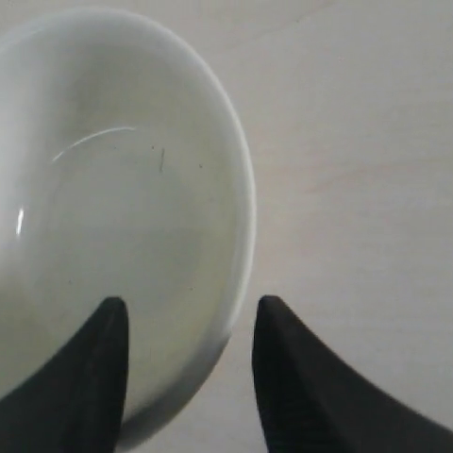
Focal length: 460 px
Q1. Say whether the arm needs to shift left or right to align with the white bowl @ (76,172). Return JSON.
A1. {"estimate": "left"}

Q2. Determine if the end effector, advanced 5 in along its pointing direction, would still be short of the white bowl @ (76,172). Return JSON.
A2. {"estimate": false}

